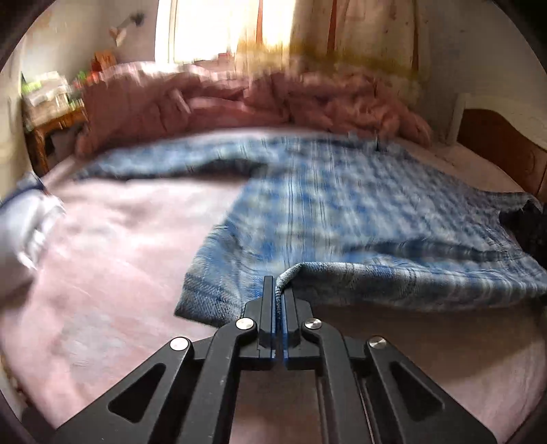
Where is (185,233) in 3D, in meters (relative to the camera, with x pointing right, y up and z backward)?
(-0.101, -0.007, -0.230)

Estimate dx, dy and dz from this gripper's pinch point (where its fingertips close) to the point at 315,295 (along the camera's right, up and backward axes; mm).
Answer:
(28, -9, 2)

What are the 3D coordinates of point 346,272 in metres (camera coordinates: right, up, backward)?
(0.044, -0.027, -0.119)

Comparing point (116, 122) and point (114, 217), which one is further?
point (116, 122)

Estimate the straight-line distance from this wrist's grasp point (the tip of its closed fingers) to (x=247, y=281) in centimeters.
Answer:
4.9

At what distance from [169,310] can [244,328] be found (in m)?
0.115

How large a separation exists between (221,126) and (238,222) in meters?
0.520

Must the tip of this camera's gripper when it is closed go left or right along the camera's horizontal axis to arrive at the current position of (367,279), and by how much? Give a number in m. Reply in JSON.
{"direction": "right", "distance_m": 0.059}

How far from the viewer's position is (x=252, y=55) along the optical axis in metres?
0.916

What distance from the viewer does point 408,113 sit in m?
0.755

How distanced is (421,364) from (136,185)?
46.6 cm

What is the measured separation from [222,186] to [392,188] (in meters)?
0.323

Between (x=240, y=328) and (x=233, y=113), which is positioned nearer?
(x=240, y=328)

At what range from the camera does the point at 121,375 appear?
0.095 m

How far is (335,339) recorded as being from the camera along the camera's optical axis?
0.212 ft

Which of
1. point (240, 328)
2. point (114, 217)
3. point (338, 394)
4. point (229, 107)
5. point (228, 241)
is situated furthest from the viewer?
point (229, 107)

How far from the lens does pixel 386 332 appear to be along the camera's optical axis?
0.436 ft

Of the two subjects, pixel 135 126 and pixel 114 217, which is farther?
pixel 135 126

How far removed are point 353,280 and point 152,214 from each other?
0.266 m

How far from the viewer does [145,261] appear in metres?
0.192

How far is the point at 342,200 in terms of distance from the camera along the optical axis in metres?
0.311

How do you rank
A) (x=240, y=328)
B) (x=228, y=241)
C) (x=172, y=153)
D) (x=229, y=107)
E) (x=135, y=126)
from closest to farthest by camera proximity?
(x=240, y=328), (x=228, y=241), (x=172, y=153), (x=135, y=126), (x=229, y=107)

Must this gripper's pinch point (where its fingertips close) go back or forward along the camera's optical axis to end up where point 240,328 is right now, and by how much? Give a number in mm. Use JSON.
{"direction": "back", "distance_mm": 59}

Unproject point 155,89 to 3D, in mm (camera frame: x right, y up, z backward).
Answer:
(-368, 433, -476)

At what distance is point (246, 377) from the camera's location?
0.374 ft

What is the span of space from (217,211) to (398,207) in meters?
0.288

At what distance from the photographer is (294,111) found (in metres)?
0.716
